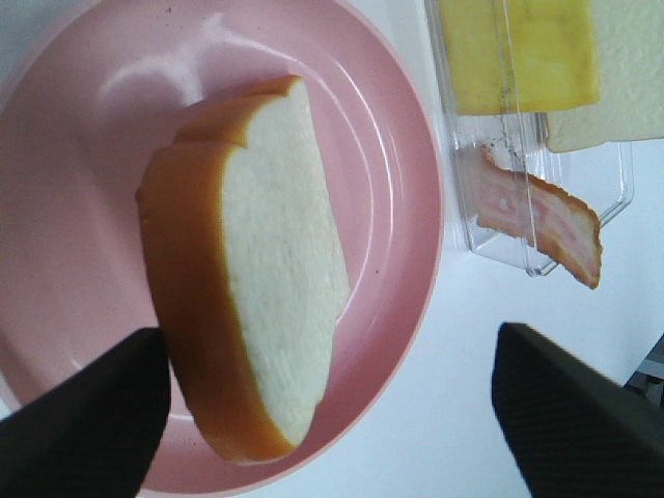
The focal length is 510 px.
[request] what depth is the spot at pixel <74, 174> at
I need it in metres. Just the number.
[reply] 0.182
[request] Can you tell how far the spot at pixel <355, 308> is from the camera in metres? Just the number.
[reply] 0.274
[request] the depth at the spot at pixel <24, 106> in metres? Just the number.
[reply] 0.161
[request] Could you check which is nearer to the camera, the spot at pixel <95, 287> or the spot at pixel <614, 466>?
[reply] spot at pixel <614, 466>
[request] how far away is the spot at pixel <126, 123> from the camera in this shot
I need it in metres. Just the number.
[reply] 0.192
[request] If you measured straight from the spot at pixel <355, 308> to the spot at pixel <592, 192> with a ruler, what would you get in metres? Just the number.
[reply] 0.229
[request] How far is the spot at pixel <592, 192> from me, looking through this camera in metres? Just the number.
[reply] 0.390
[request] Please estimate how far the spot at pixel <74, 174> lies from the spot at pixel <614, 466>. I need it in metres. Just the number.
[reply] 0.178
